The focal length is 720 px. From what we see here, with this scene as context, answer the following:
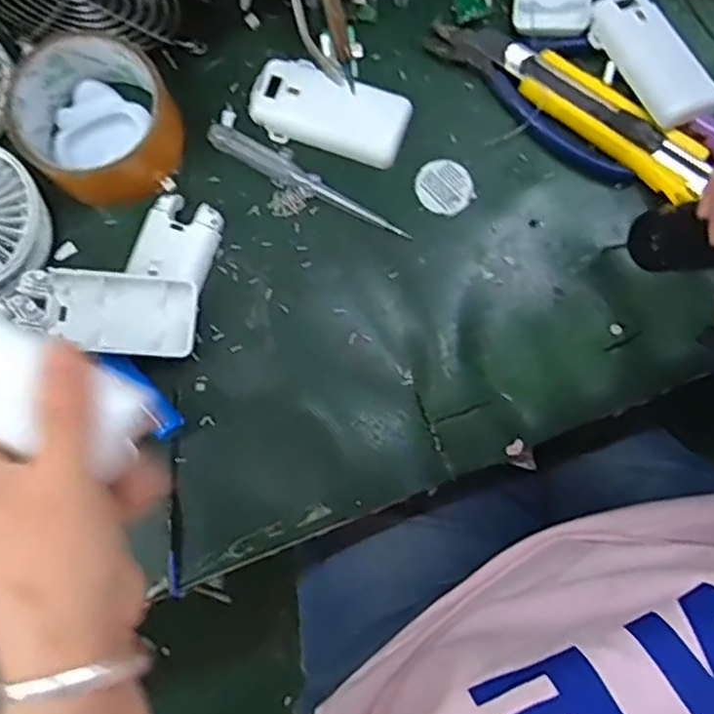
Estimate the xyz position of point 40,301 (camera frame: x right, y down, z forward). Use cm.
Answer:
(-17.7, -3.1, 40.8)

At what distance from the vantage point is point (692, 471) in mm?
517

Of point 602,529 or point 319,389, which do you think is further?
point 602,529

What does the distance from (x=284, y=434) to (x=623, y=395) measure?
201 millimetres

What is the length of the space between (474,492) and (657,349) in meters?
0.163

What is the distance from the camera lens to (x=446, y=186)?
0.437m

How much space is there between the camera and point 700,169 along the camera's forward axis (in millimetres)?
422

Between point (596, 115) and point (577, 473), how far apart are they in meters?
0.251

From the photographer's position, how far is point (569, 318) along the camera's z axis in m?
0.427

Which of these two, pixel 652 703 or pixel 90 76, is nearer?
pixel 652 703

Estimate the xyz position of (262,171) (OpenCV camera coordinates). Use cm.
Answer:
(-5.7, -11.2, 43.8)

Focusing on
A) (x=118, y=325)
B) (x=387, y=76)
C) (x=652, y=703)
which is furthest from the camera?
(x=387, y=76)

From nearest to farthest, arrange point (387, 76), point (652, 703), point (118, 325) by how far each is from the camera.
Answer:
point (652, 703) → point (118, 325) → point (387, 76)

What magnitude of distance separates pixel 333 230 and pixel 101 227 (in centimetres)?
14.1

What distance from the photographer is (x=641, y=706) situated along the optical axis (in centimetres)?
29.7

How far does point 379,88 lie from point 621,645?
334mm

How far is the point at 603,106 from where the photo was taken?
16.80 inches

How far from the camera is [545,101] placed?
0.432 m

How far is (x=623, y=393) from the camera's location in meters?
0.421

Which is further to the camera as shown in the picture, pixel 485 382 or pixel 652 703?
pixel 485 382

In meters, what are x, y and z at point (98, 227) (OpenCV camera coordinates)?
(-0.157, -0.078, 0.441)

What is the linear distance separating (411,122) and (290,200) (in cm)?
8.8

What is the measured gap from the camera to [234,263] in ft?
1.429
